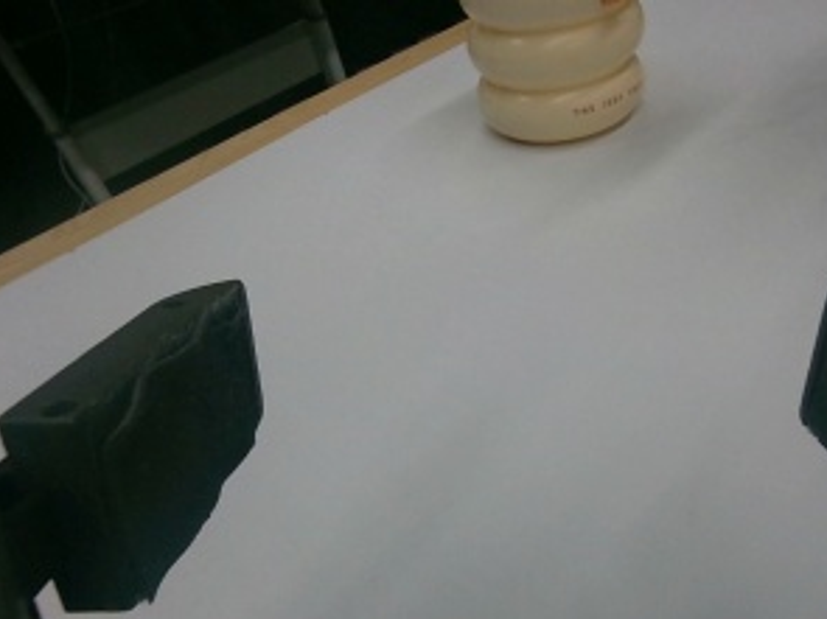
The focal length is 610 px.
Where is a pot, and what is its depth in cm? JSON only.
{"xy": [553, 71], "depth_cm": 33.2}
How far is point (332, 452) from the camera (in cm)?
22.3
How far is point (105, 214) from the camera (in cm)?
45.9
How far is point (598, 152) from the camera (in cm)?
35.5
